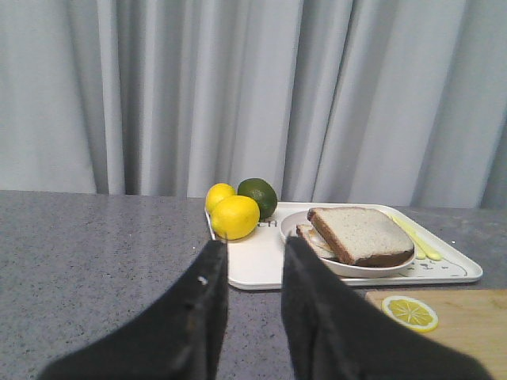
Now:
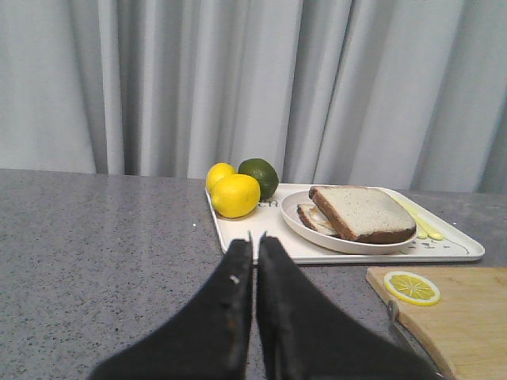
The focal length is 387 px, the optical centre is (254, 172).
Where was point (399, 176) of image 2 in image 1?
[399, 192]
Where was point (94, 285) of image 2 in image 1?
[95, 313]
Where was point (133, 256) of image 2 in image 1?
[133, 282]
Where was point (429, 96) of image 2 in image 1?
[427, 114]
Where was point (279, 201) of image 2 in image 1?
[278, 221]
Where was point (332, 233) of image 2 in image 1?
[330, 256]
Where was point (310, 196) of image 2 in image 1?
[309, 218]
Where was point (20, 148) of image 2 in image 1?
[22, 169]
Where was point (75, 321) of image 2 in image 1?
hidden
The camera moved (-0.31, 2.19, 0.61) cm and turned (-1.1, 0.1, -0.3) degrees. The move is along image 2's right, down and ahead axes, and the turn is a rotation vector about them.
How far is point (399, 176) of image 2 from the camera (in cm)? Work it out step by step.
In image 1: (399, 192)
Lens distortion: small
Corrected for the turn = (399, 192) rotated by (1.1, -0.1, 0.3) degrees = (398, 185)
Disparity in y = 185 - 176 = 9 px, too small to triangulate
Depth ~ 84.6 cm
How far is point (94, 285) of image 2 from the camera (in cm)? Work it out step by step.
In image 1: (95, 313)
Lens distortion: small
Corrected for the turn = (95, 313) rotated by (1.1, -0.1, 0.3) degrees = (95, 304)
Disparity in y = 304 - 285 = 19 px
Pixels from centre = 304 - 172 = 132 px
Depth = (focal length * move down - pixels from centre * move ahead) / disparity = (387 * 2.19 - 132 * 0.61) / 19 = (847.53 - 80.52) / 19 = 767.01 / 19 = 40.4 cm
